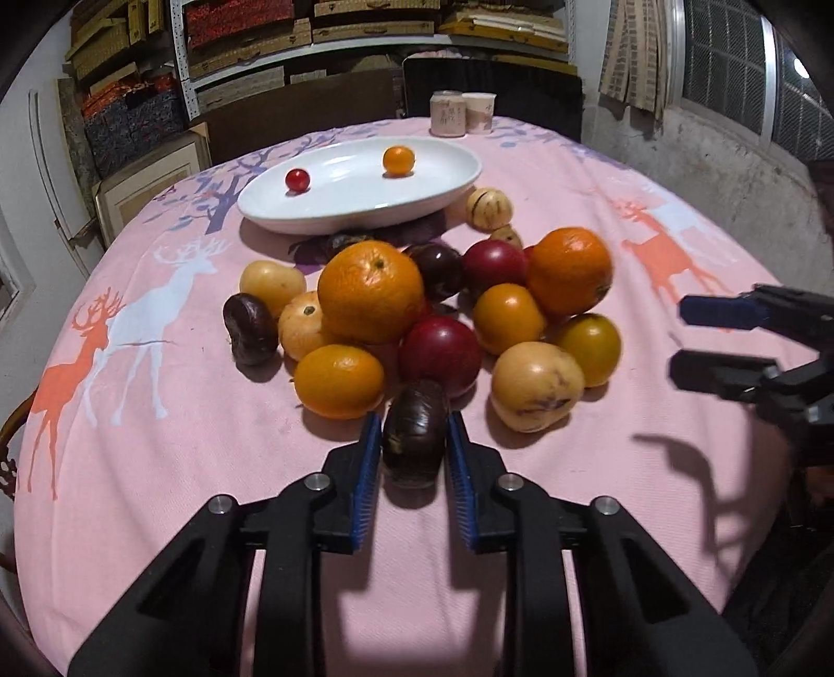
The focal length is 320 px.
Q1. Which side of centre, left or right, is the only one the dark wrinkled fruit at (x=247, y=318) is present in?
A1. left

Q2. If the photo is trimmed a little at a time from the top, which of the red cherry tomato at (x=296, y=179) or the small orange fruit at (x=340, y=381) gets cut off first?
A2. the red cherry tomato

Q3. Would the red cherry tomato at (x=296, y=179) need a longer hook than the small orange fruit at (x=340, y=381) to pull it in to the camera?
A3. yes

